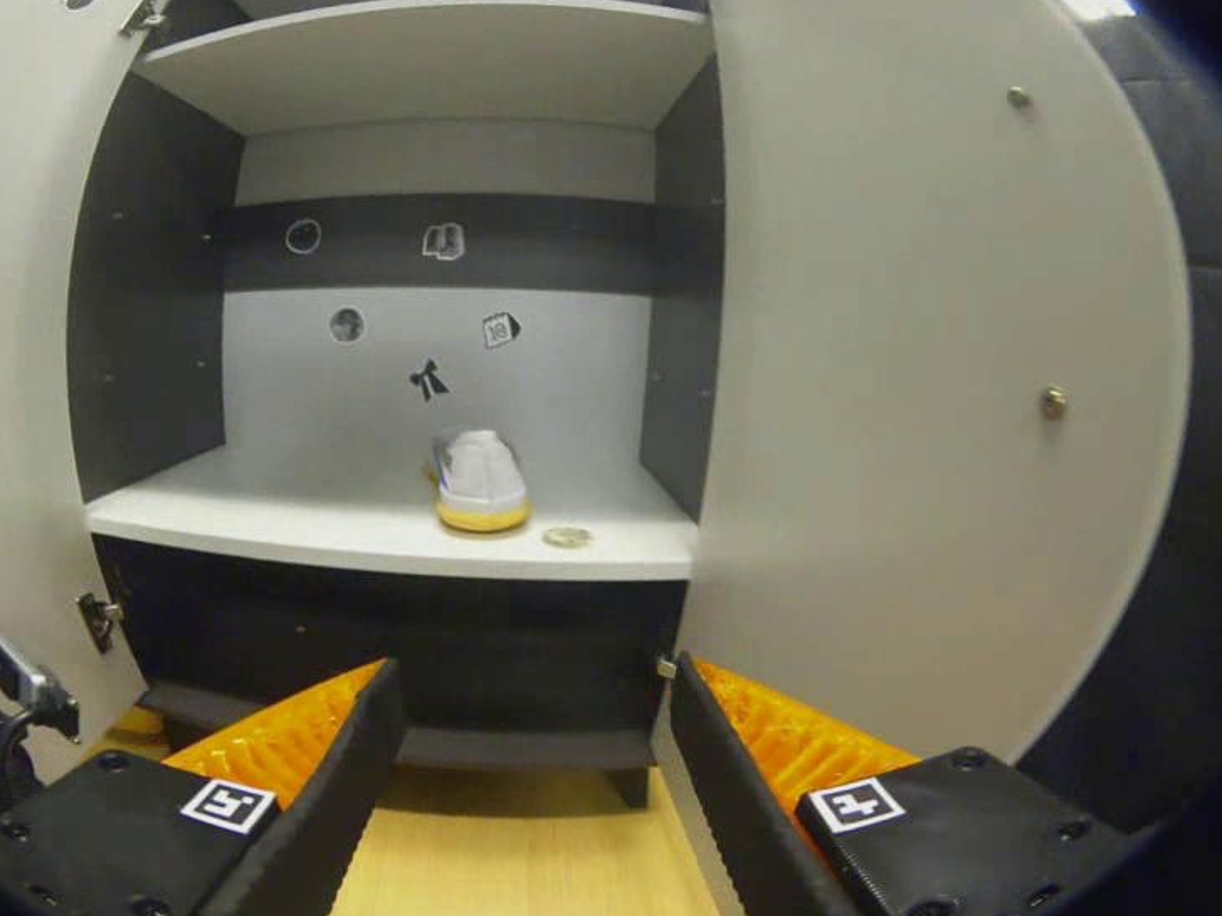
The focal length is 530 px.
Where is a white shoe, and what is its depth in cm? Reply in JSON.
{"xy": [473, 466], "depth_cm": 35.1}
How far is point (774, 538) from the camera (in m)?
0.251
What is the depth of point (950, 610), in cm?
12.9
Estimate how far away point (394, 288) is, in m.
0.547
